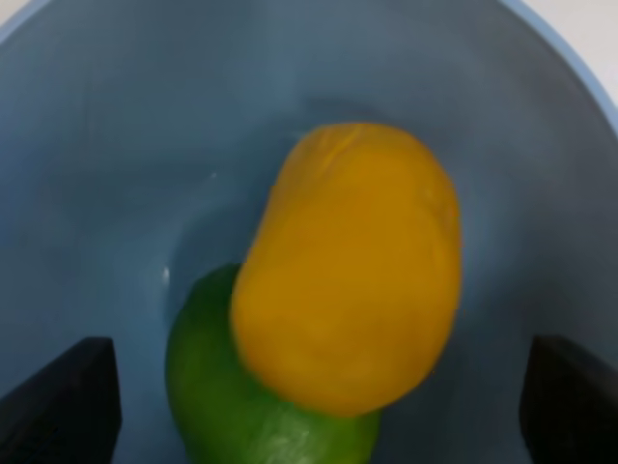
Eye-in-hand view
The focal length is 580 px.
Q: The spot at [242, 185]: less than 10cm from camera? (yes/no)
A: No
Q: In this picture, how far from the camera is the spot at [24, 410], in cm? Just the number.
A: 8.9
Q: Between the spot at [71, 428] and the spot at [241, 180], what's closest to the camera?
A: spot at [71, 428]
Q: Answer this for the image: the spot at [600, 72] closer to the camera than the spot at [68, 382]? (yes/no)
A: No
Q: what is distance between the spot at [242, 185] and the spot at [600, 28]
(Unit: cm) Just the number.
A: 15.6
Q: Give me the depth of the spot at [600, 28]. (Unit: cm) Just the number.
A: 23.5
